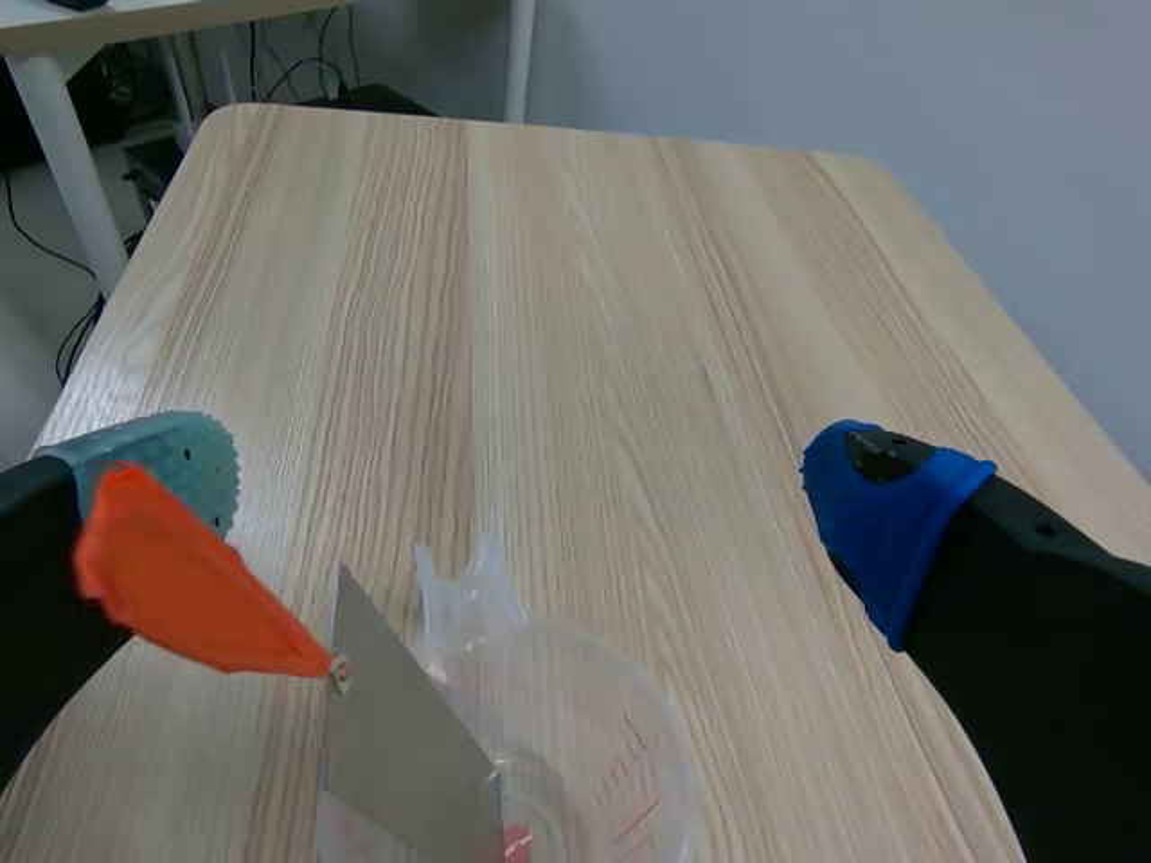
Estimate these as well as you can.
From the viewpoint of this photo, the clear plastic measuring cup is 26.1 cm away.
